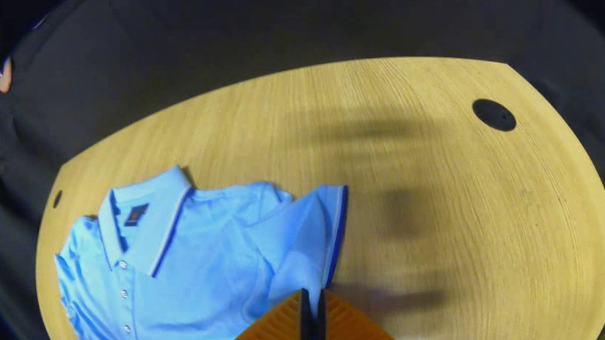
Compute the depth of the table near (461, 217) in camera coordinates.
Answer:
5.5 inches
Say how far the light blue shirt near (169, 292) is from the table near (461, 217).
Answer:
9.6 inches
Please tell me the depth of point (316, 47) as seen from the camera.
Answer:
10.2 inches
Between the light blue shirt near (169, 292) and point (268, 83), what's closest to the camera?
Answer:
the light blue shirt near (169, 292)
Calculate the distance from point (138, 225) to point (284, 73).
Answer:
10.8 inches
what depth is the sleeve near (315, 239) at
Answer:
5.8 inches
Between point (243, 305) and point (138, 225), which is further from where the shot was taken?
Answer:
point (138, 225)
